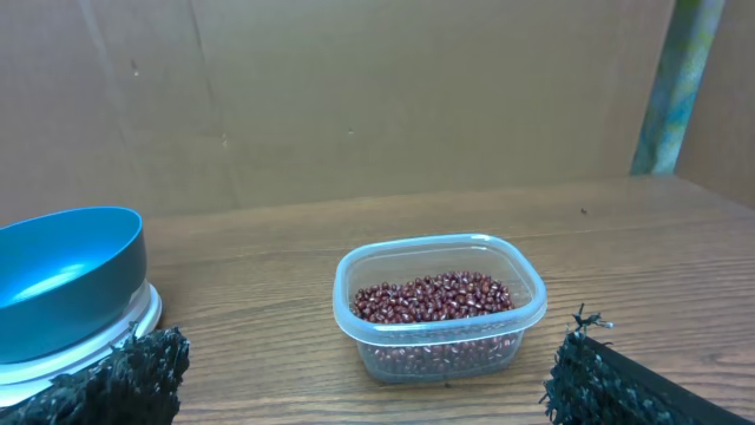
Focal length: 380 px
To move the blue bowl @ (72,252) off the picture by the shortest route, should it be slid right or left?
Answer: Left
To set a cup down as far from the blue bowl @ (72,252) as possible, which side of the image should it go on, right or left?
Answer: Right
To put the white scale @ (27,376) dead centre, is aiming the camera a bit more to the right the correct fix?
Answer: No
